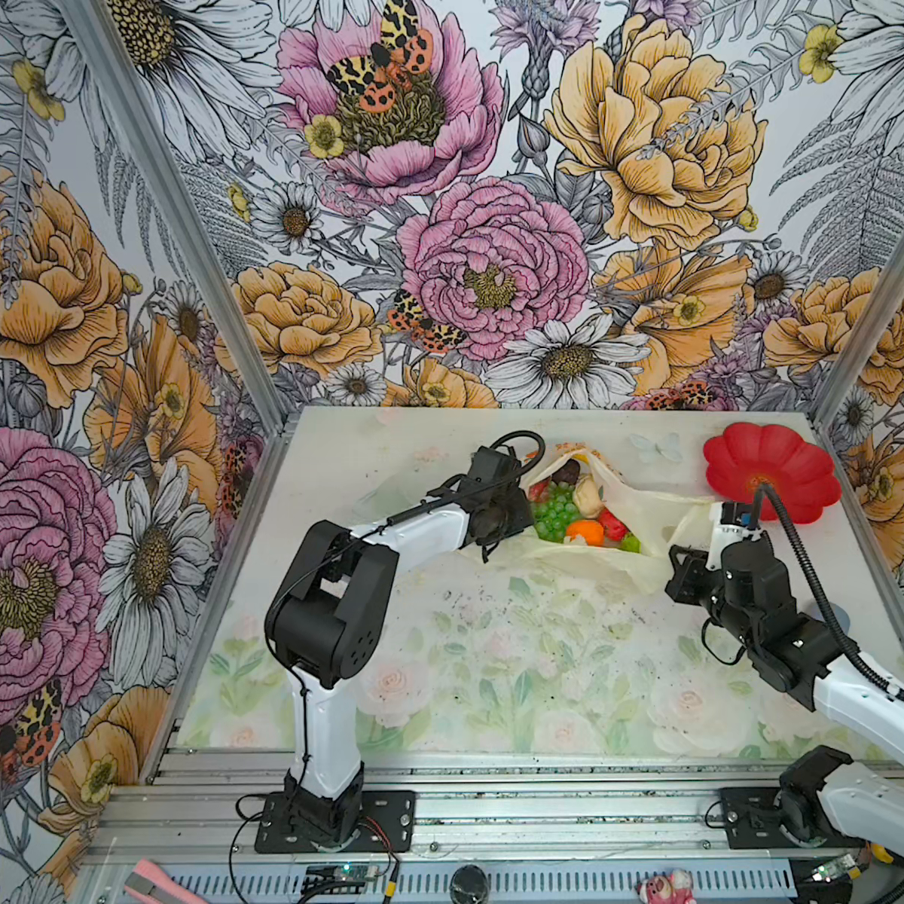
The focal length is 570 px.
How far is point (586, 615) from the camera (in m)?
0.947
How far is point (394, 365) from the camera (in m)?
1.179
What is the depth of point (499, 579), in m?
0.989
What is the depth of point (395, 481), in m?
1.137
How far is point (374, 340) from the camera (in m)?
1.134
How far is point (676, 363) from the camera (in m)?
1.180
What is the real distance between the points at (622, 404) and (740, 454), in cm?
27.3
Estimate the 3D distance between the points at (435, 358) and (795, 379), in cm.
76.1
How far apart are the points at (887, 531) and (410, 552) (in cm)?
92.4
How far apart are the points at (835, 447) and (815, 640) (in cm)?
77.6
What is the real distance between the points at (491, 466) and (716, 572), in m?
0.327
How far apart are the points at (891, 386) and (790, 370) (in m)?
0.194
